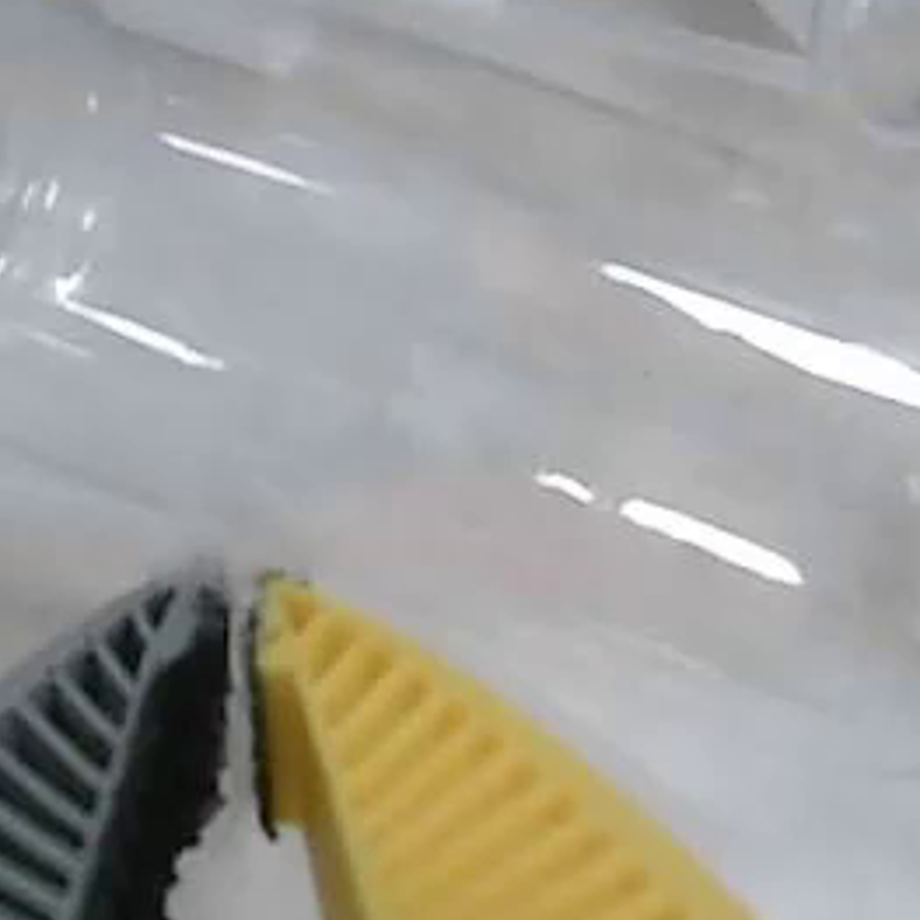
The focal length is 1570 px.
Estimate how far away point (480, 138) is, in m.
0.160
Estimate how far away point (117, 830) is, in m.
0.101
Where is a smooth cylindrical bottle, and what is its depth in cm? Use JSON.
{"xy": [869, 480], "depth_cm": 15.1}
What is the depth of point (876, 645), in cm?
14.8
